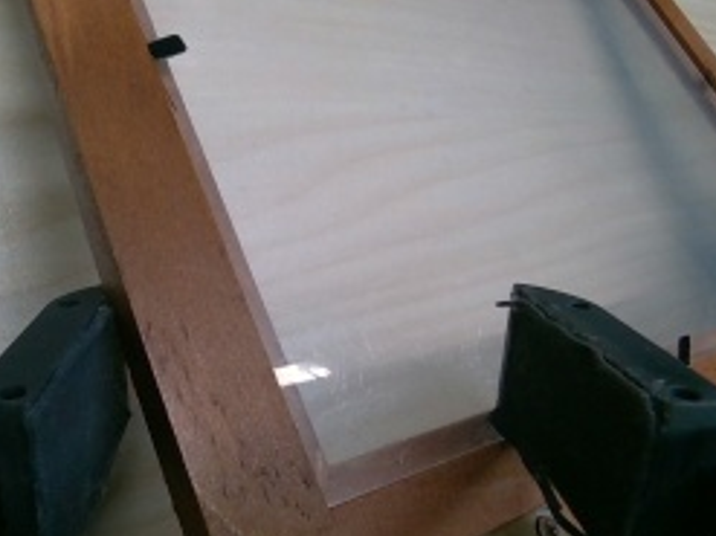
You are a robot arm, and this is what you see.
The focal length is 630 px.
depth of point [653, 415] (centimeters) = 7.1
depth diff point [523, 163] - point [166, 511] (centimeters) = 11.0
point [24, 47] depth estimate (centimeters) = 12.4
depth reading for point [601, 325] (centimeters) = 8.7
